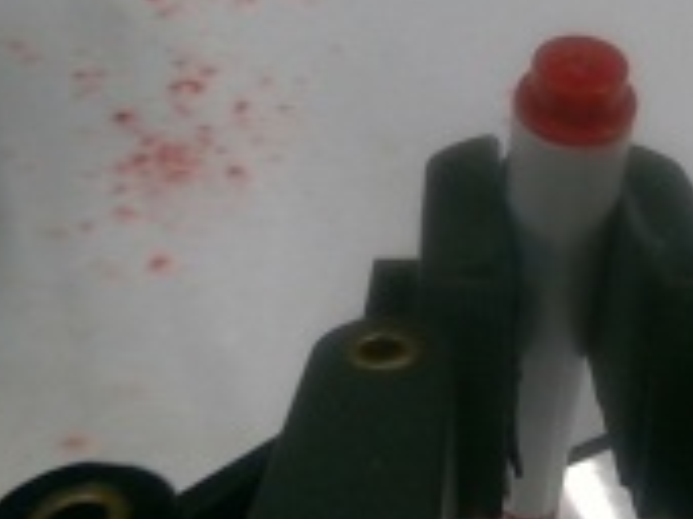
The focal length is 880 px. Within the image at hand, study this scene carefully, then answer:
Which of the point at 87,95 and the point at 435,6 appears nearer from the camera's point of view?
the point at 87,95

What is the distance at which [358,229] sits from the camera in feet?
0.713

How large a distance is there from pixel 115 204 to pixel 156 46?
0.059m

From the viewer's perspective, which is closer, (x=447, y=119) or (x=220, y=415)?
(x=220, y=415)

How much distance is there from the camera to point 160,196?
22.3cm

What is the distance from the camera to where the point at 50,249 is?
213 mm

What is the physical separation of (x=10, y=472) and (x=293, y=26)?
0.146 meters

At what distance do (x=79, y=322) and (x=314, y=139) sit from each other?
0.075 metres

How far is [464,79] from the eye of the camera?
0.251 metres

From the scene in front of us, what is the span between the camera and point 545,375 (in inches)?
4.00

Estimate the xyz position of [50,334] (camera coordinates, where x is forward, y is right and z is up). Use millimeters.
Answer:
(199, -62, -15)

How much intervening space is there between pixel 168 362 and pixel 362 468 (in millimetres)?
138

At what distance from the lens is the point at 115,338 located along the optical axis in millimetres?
198

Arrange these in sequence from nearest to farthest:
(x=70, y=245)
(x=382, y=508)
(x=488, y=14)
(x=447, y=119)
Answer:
1. (x=382, y=508)
2. (x=70, y=245)
3. (x=447, y=119)
4. (x=488, y=14)

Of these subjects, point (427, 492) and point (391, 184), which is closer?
point (427, 492)

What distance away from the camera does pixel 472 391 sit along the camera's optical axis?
0.082 metres

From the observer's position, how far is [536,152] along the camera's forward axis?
0.276 ft

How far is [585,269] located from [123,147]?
16.5cm

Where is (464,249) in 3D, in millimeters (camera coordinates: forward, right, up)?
(84, 11, 1)

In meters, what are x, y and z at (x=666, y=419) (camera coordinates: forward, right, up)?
(0.078, 0.029, -0.015)

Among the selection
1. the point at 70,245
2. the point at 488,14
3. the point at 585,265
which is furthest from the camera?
the point at 488,14

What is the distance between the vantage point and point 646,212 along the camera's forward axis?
0.279 ft

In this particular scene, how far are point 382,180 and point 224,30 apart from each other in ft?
0.242
